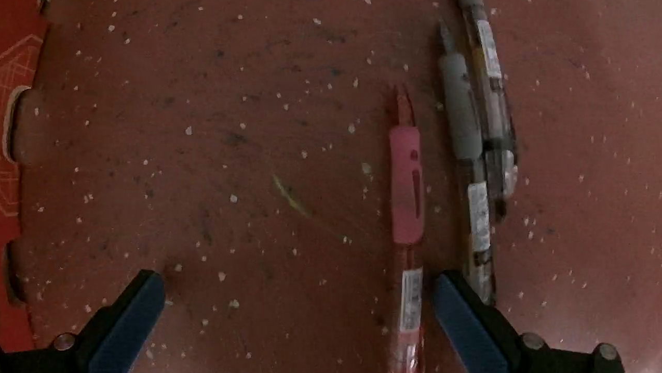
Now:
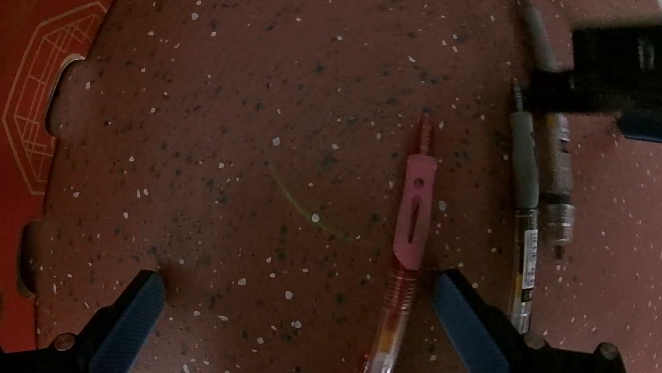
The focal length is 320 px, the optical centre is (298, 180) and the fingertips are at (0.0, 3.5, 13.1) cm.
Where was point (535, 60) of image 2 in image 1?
out of view
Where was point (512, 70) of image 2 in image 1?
[439, 11]
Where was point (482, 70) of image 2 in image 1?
[401, 17]
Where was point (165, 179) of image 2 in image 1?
[123, 184]
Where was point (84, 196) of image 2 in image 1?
[48, 211]
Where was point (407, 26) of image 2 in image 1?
out of view
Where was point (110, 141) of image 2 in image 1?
[64, 158]
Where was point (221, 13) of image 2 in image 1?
[133, 20]
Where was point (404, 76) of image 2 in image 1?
[308, 41]
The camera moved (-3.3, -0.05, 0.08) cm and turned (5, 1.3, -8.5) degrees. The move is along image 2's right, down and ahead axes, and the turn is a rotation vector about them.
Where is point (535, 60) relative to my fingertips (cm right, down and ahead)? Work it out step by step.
In image 1: out of view, so can't triangulate
Depth ≈ 11.5 cm
Right of the camera ≈ 11.5 cm
Down from the camera ≈ -5.8 cm
Offset = (right, down, depth) - fingertips = (11.5, -5.8, 11.5) - (0.0, 3.5, 13.1) = (11.5, -9.3, -1.6) cm
Between the fingers? no
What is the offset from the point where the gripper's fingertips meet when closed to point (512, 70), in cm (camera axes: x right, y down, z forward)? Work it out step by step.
In image 1: (439, 11)
Lens distortion: too large to triangulate
Depth ≈ 11.6 cm
Right of the camera ≈ 9.8 cm
Down from the camera ≈ -5.0 cm
Offset = (right, down, depth) - fingertips = (9.8, -5.0, 11.6) - (0.0, 3.5, 13.1) = (9.8, -8.5, -1.5) cm
Between the fingers? no
